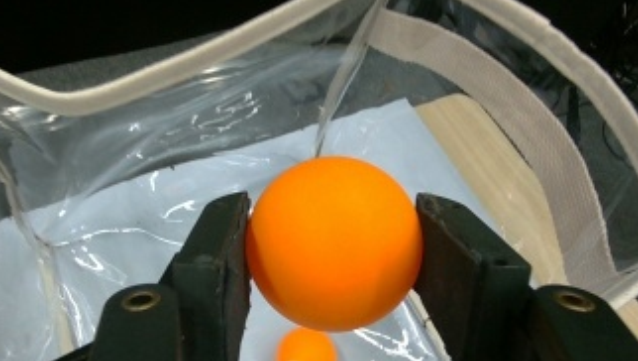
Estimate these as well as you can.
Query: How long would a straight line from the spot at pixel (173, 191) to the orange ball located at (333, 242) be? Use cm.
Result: Approximately 29.1 cm.
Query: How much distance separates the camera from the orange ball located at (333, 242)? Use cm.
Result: Approximately 8.0 cm.
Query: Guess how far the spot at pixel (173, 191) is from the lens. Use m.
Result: Approximately 0.344 m.
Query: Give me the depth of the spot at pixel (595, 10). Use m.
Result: Approximately 1.296 m.
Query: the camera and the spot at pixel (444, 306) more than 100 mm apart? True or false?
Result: False.
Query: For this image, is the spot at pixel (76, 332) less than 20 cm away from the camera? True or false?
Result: False.
